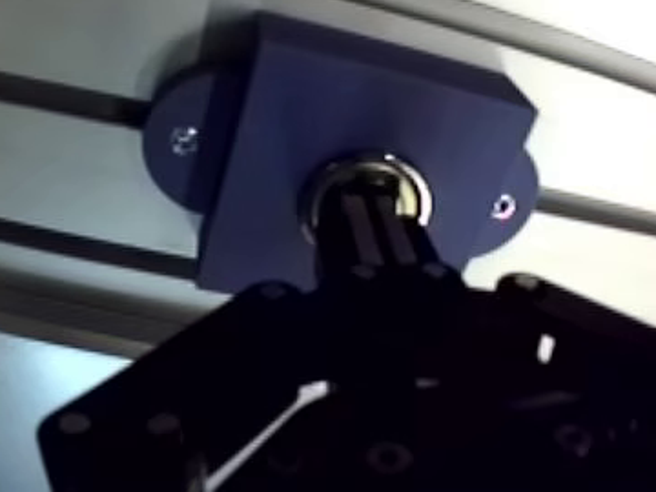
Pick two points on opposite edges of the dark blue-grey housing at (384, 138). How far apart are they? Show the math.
Physical size ≈ 10.6 cm
Opposite edges: (145, 164), (535, 122)
Apparent size = sqrt((535 - 145)^2 + (164 - 122)^2) = 392 px
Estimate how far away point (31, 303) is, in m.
0.226
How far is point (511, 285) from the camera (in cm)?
13.0
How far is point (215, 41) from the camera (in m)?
0.185
